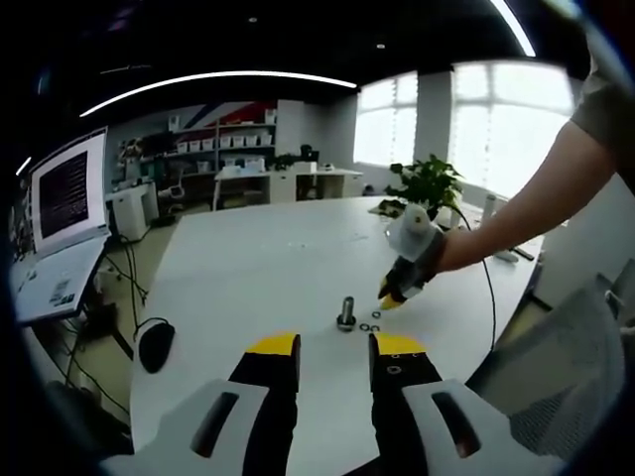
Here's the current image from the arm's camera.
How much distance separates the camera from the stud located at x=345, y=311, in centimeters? Depth: 35.3 cm.
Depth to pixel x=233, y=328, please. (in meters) About 0.338 m.
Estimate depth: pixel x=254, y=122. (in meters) About 4.480 m.
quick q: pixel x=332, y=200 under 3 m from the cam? yes
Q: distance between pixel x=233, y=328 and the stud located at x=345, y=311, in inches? They're about 8.3 in apart.
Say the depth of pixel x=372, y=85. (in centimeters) 340.5 cm or so.
